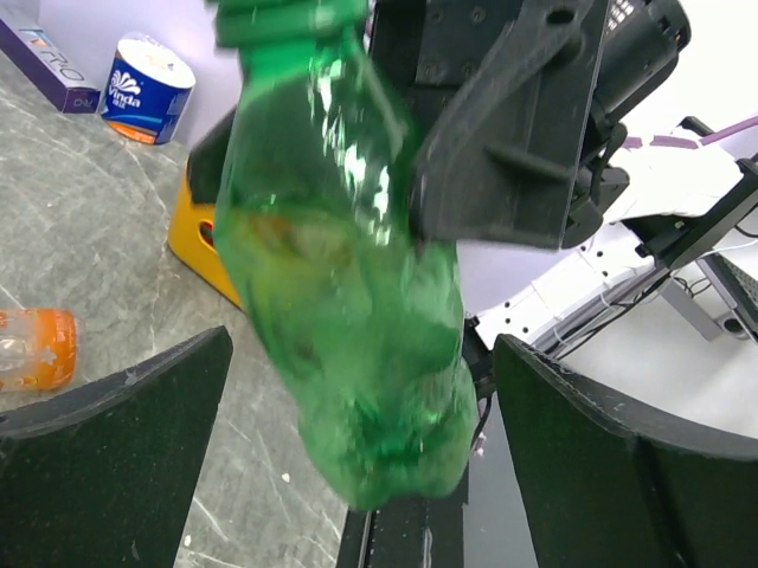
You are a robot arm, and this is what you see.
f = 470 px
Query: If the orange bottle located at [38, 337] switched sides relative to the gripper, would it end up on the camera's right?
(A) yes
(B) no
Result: (A)
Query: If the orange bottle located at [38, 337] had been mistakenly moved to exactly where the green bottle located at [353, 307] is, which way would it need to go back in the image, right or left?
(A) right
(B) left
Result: (B)
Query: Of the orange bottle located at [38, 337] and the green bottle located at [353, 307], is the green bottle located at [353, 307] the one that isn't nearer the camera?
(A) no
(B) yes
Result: (A)
